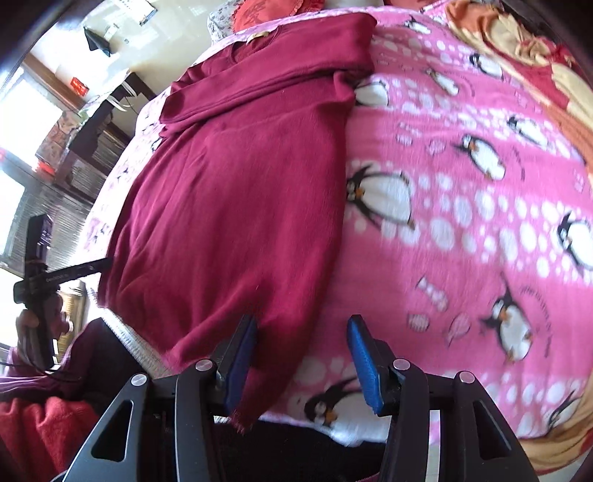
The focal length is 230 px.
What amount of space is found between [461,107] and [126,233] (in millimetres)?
464

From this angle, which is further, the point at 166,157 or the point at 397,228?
the point at 166,157

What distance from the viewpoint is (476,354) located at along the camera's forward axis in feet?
0.318

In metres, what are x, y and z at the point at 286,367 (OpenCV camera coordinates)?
(-0.006, 0.055, 0.112)

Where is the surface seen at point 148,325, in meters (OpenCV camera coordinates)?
(-0.131, 0.054, 0.164)

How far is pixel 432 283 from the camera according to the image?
11.9 cm

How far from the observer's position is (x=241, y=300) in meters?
0.140

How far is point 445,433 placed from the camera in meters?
0.049

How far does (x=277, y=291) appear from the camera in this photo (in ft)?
0.448

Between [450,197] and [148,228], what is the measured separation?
0.313 metres

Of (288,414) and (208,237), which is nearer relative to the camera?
(288,414)

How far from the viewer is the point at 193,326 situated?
156mm

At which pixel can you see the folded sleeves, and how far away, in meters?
(267, 85), 0.221 meters

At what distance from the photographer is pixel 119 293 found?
18.4 cm

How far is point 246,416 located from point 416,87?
1.048 ft

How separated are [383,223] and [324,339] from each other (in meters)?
0.080

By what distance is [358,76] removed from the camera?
181 mm

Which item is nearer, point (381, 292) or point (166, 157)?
point (381, 292)
